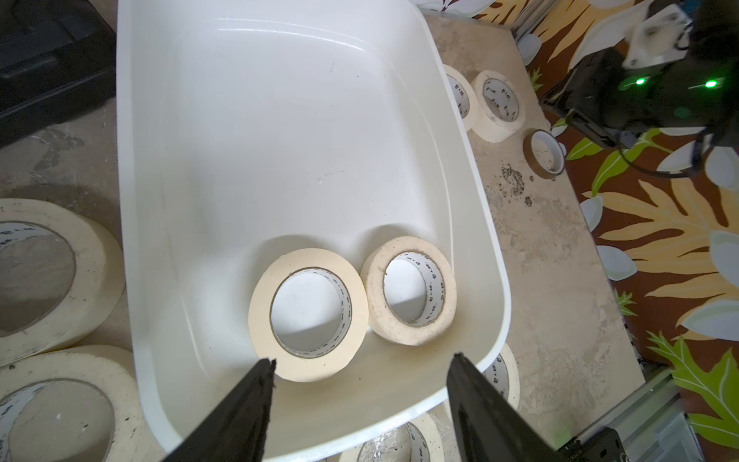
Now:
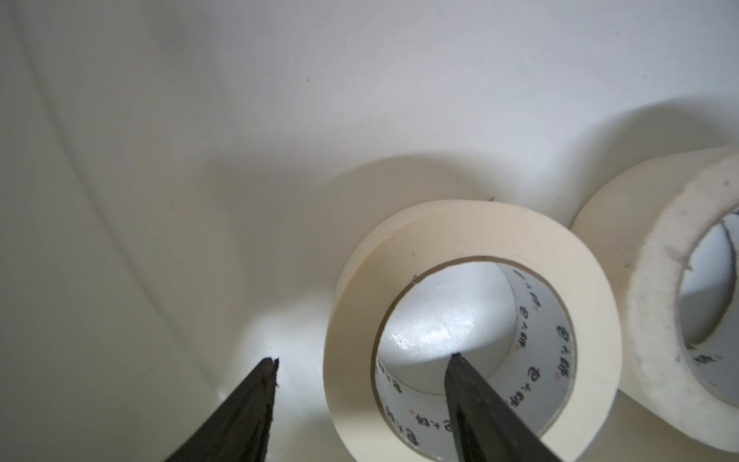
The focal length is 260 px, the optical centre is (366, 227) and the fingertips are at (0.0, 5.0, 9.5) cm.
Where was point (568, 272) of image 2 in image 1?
[346, 274]
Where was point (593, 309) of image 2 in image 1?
[356, 288]
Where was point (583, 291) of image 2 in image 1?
[352, 281]
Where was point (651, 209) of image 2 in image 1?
[373, 254]
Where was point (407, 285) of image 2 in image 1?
[287, 276]
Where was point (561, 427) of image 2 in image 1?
[347, 339]
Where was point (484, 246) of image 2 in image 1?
[317, 263]
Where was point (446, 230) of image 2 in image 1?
[303, 256]
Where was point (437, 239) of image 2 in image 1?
[299, 259]
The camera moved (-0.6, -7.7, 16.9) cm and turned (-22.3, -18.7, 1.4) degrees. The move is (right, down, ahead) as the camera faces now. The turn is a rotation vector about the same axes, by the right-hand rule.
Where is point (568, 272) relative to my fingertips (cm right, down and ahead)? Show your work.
Match in image 1: (346, 274)
Lens distortion: small
Without the rotation = (346, 274) rotated by (22.3, 18.7, -1.4) degrees = (433, 170)
Parallax in x = 433 − 568 = -135 px
Pixels from centre = 433 − 366 = 67 px
Depth = (focal length × move right − pixels from centre × move ahead) / parallax = (260 × (-0.6) − 67 × 16.9) / (-135) = (-156 − 1132.3) / (-135) = -1288.3 / (-135) = 9.5 cm
Right of the camera = (x − centre x) × depth / focal length = (568 − 366) × 9.5 / 260 = 7.4 cm
Down from the camera = (y − centre y) × depth / focal length = (272 − 227) × 9.5 / 260 = 1.6 cm
Offset = (right, down, depth) − fingertips = (7.4, 1.6, 9.5) − (0.0, 5.0, 9.5) = (7.4, -3.4, 0.0) cm
Between the fingers? no
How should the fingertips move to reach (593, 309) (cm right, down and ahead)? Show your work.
Match in image 1: (356, 288)
Lens distortion: small
Without the rotation = (356, 288) rotated by (22.3, 18.7, -1.4) degrees = (444, 184)
Parallax in x = 444 − 593 = -149 px
Pixels from centre = 444 − 366 = 78 px
Depth = (focal length × move right − pixels from centre × move ahead) / parallax = (260 × (-0.6) − 78 × 16.9) / (-149) = (-156 − 1318.2) / (-149) = -1474.2 / (-149) = 9.9 cm
Right of the camera = (x − centre x) × depth / focal length = (593 − 366) × 9.9 / 260 = 8.6 cm
Down from the camera = (y − centre y) × depth / focal length = (309 − 227) × 9.9 / 260 = 3.1 cm
Offset = (right, down, depth) − fingertips = (8.6, 3.1, 9.9) − (0.0, 5.0, 9.5) = (8.6, -1.9, 0.4) cm
Between the fingers? no
